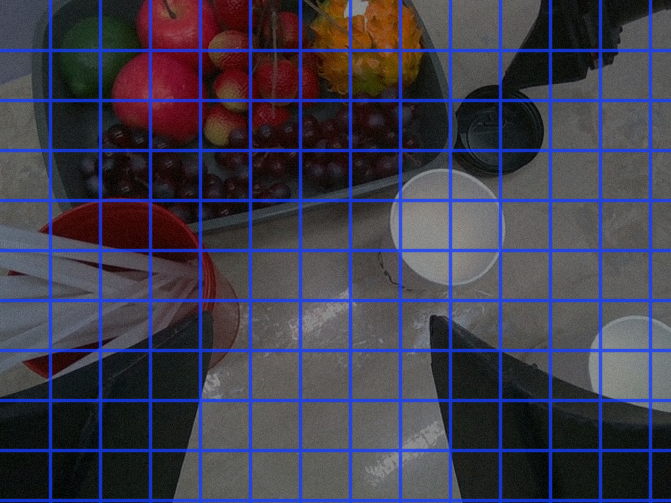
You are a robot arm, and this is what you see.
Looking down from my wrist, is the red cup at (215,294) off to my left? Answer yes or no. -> Yes.
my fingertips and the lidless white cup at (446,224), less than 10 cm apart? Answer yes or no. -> No.
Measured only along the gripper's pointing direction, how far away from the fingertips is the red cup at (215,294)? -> 6.5 cm.
